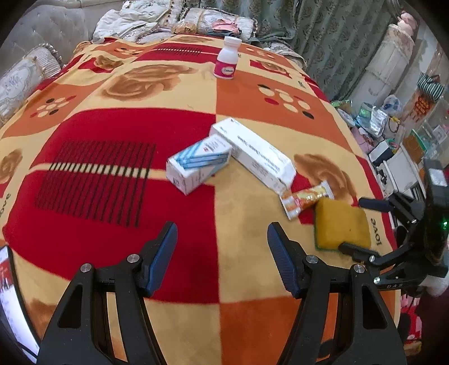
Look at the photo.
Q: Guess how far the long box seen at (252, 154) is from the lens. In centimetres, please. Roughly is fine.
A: 21
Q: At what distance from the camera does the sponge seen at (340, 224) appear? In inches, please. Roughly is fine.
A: 7
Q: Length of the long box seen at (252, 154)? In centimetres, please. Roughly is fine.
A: 12
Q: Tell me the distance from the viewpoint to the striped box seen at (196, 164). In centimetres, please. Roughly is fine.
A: 17
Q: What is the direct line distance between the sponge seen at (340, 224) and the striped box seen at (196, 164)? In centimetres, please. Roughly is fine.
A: 18
